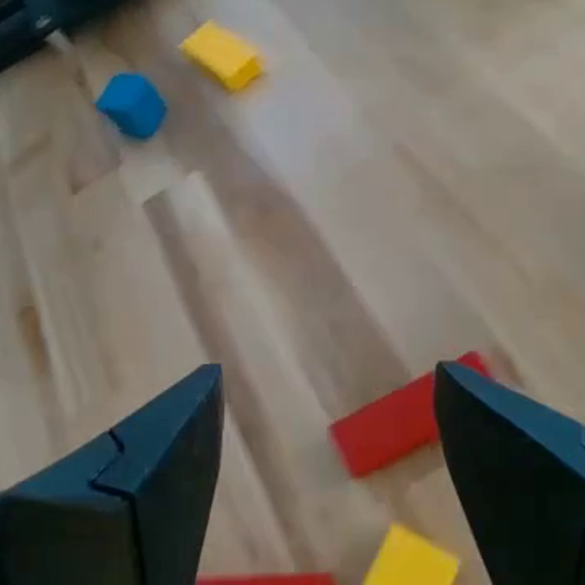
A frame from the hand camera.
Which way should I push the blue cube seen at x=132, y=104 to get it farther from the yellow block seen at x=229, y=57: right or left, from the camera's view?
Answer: left
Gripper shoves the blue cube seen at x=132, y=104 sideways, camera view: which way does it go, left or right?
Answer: left
